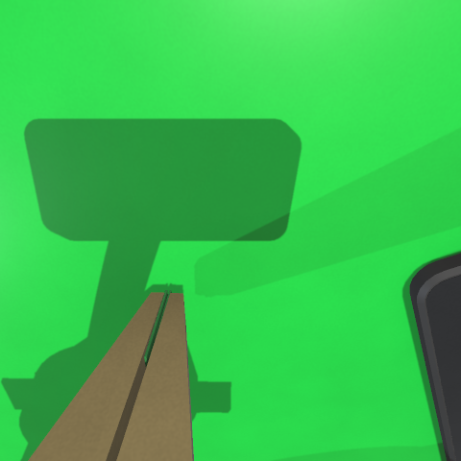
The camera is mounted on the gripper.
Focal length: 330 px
(1) How would the gripper need to translate, in its own coordinates, for its tips to touch the spot at (444, 52)? Answer in metres.
Solution: right by 0.07 m, then up by 0.07 m, then forward by 0.01 m
(2) What distance lies between the spot at (37, 94) and the tips of the gripper? Answer in metres.
Solution: about 0.07 m
